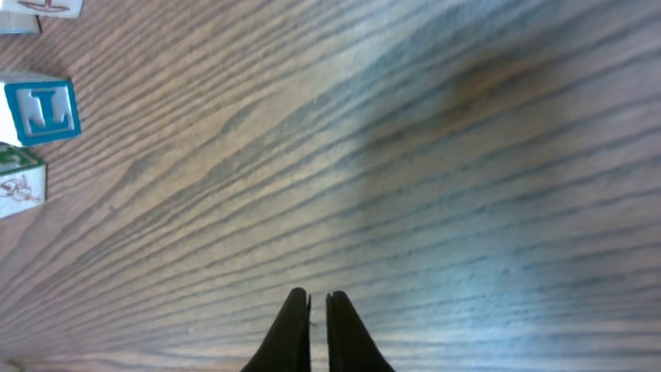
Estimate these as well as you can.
**Question:** Need depth of point 457,260 from the camera.
**Answer:** 13.1 cm

**Question:** the camera and point 31,248 more than 50 cm apart?
**Answer:** no

**Question:** Taking 8 cm as the threshold, is point 422,229 beyond it from the camera?
**Answer:** yes

**Question:** In this image, which is closer: point 191,136 or point 163,343?
**Answer:** point 191,136

**Question:** Point 99,299 or point 343,28: which one is farther away from the camera?
**Answer:** point 99,299

